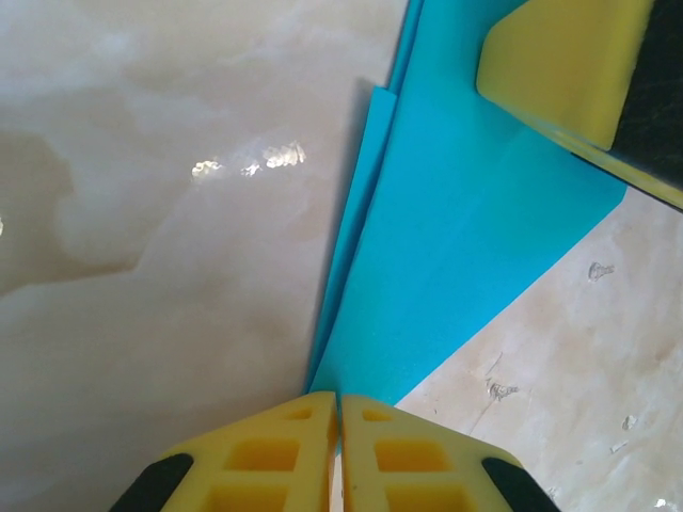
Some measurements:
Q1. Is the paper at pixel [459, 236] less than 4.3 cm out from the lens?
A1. no

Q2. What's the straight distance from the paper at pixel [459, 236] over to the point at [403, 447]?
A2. Measured in 3D, the distance from the paper at pixel [459, 236] to the point at [403, 447] is 5 cm.

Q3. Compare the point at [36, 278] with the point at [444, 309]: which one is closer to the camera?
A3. Depth-wise, of the point at [36, 278] and the point at [444, 309], the nearer is the point at [36, 278].

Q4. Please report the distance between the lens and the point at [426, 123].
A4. The point at [426, 123] sits 9 cm from the camera.

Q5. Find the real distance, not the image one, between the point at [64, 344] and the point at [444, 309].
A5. Between the point at [64, 344] and the point at [444, 309], the distance is 8 cm.

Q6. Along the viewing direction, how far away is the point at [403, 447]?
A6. From where the picture was taken, the point at [403, 447] is about 7 cm away.

